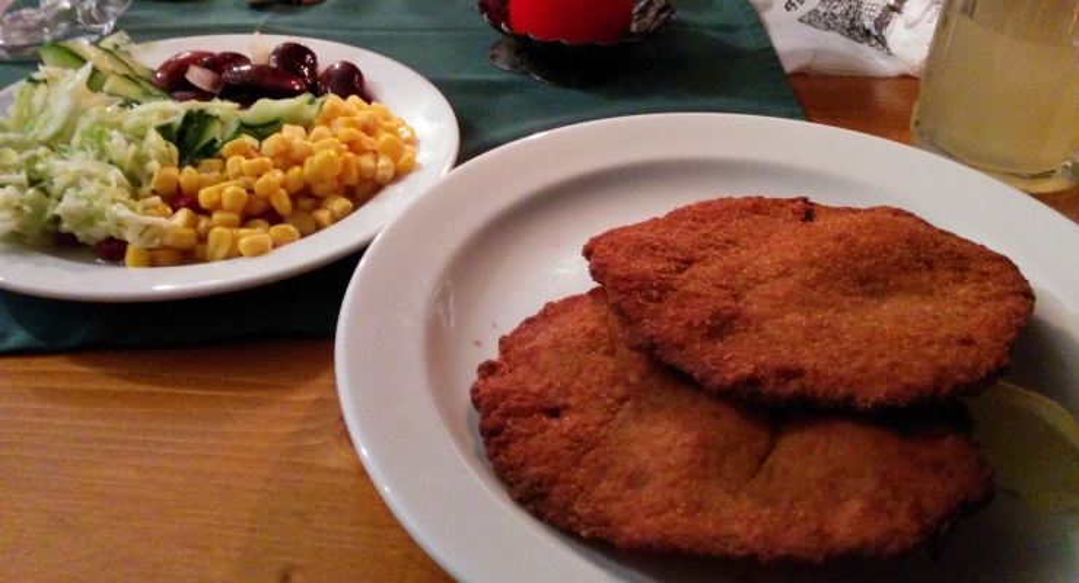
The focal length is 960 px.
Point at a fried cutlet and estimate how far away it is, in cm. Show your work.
Pixel: (707, 455)
Endpoints: (471, 398), (983, 503)
Size in the image = √((983 − 471)² + (503 − 398)²) = 523 px
Physical size ≈ 15.5 cm
Distance from the camera = focal length × physical size ÷ size in the image = 960 × 15.5 ÷ 523 = 28.5 cm
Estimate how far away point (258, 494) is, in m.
0.316
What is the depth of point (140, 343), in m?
0.362
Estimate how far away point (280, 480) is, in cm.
32.0
